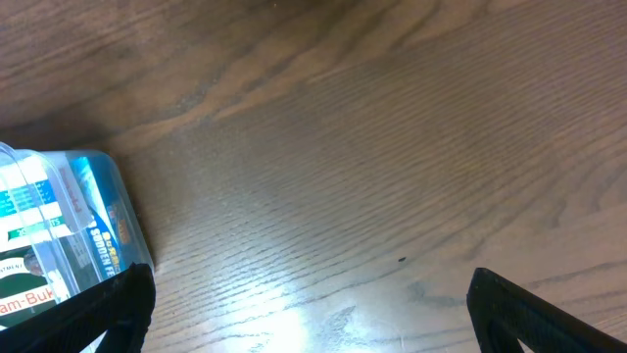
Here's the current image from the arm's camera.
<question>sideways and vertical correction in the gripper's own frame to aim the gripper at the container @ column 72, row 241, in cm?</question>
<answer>14.7 centimetres left, 4.7 centimetres down.</answer>
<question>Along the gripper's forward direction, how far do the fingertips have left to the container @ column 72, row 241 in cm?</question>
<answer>About 8.7 centimetres.</answer>
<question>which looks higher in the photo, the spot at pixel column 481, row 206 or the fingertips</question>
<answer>The spot at pixel column 481, row 206.</answer>
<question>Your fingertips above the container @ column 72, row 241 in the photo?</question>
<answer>No.</answer>
